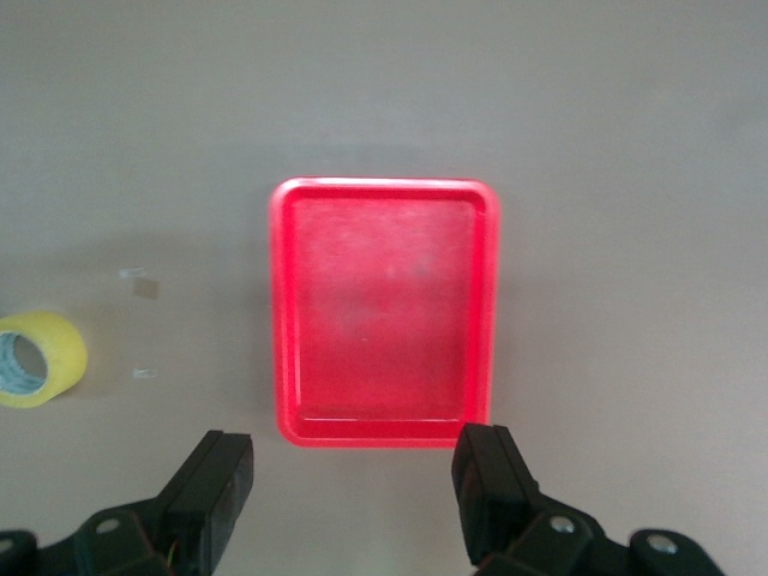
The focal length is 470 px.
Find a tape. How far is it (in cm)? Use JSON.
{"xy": [59, 346], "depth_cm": 55.6}
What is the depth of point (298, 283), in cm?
57.3
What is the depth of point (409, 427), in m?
0.60
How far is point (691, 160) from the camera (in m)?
0.55
